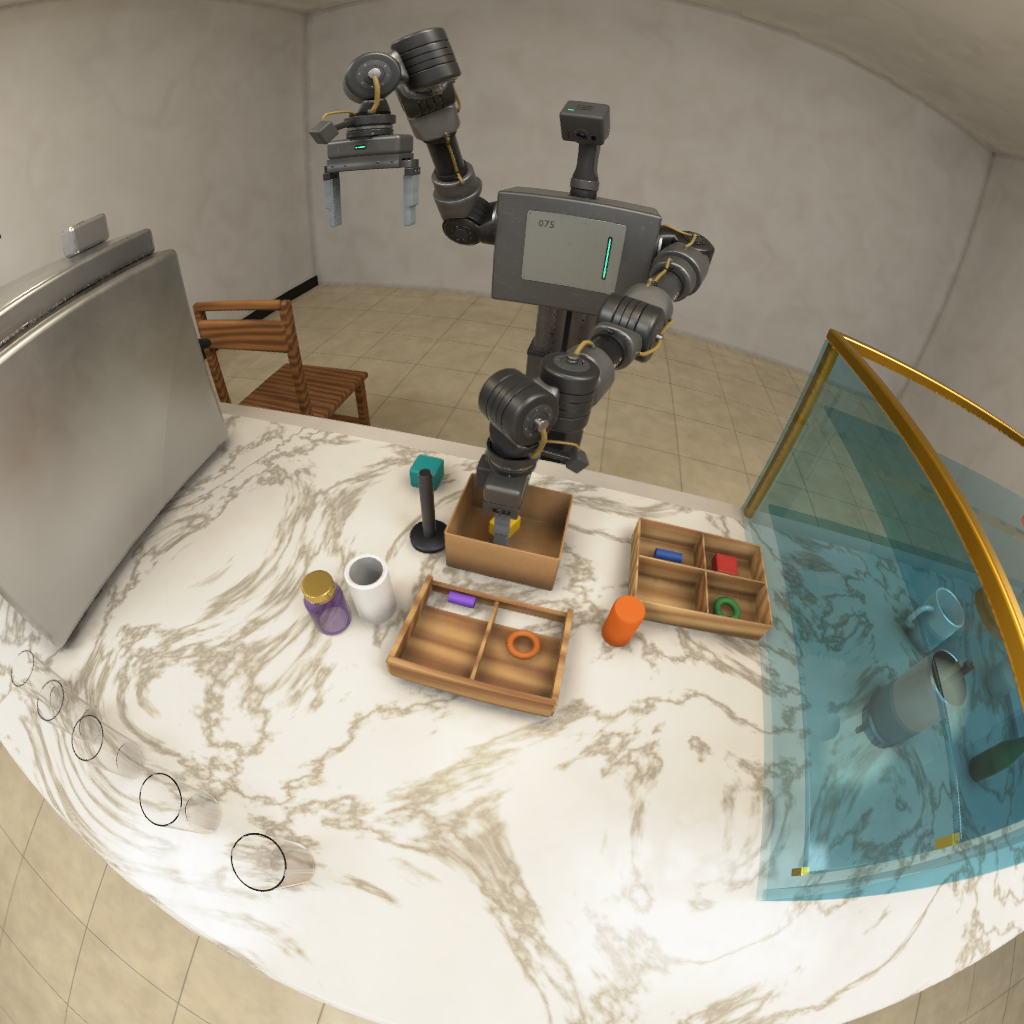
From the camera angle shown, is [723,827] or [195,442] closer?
[723,827]

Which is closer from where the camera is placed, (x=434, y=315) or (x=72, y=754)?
(x=72, y=754)

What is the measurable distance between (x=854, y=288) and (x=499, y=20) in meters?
3.95

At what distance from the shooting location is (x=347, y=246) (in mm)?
3881

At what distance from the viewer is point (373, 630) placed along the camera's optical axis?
56.3 centimetres

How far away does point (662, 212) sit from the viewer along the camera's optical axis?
3082mm

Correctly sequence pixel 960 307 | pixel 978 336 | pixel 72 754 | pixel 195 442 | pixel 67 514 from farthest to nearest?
pixel 960 307, pixel 978 336, pixel 195 442, pixel 67 514, pixel 72 754

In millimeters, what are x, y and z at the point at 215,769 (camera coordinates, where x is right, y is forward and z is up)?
(-363, 396, -315)

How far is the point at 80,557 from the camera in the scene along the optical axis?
466 mm

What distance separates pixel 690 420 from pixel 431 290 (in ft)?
9.61

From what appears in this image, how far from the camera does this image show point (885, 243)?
8.219 ft

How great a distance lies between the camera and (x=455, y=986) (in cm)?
26.6

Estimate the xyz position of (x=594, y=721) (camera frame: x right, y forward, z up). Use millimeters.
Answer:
(101, 499, -257)

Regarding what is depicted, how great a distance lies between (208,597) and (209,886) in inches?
16.40

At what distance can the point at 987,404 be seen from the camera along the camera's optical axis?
2.12m

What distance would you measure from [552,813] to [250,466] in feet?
2.56

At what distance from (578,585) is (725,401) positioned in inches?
116.07

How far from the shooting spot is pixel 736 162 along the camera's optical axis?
8.400 feet

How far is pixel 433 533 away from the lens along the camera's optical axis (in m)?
0.66

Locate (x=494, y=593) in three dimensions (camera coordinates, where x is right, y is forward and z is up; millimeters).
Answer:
(-25, 621, -115)

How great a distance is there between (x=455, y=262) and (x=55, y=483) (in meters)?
4.20

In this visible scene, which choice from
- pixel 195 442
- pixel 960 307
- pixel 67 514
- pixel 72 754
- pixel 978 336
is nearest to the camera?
pixel 72 754
